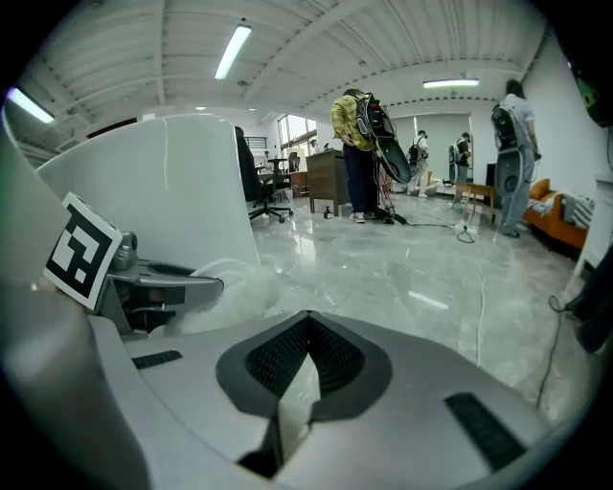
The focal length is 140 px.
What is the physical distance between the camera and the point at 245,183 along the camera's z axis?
50.87 inches

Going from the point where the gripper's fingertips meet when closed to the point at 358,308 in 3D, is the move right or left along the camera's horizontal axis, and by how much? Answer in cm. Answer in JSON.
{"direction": "right", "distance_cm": 18.3}

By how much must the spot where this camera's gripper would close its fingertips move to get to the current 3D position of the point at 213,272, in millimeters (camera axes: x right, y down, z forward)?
(-120, -13, 65)

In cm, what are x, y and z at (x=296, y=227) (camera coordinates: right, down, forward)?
(-11.2, -15.2, 142.0)

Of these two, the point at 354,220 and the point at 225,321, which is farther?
the point at 354,220

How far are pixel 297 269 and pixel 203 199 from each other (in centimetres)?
57.3

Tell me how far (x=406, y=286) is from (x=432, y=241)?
0.599 metres

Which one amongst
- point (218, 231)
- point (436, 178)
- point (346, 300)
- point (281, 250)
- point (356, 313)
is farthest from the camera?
point (436, 178)

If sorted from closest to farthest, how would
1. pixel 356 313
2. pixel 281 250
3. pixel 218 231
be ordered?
pixel 218 231
pixel 356 313
pixel 281 250

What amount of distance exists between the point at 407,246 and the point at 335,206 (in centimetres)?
97.1

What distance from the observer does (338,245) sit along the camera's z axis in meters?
0.947

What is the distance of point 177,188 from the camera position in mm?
178

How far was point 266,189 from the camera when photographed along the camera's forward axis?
1.520m

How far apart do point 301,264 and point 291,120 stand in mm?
6436

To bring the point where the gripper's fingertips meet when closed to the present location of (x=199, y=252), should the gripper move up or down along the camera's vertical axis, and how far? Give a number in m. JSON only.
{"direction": "up", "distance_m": 0.035}

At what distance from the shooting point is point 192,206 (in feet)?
0.668

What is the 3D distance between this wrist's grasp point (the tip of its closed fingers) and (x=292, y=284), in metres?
0.535

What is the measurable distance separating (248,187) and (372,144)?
121.2 cm

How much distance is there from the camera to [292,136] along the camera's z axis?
503.1cm

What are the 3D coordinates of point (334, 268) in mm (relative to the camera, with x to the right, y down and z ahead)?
(134, 129, 703)

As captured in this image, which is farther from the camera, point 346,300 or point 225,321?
point 346,300

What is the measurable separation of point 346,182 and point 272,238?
1127mm

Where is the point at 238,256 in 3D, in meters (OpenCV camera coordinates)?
(-0.149, 0.031, 0.290)

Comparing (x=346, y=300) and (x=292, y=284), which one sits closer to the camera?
(x=346, y=300)

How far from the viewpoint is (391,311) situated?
42.1cm

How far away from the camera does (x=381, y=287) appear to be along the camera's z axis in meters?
0.535

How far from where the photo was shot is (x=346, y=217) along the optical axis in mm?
1575
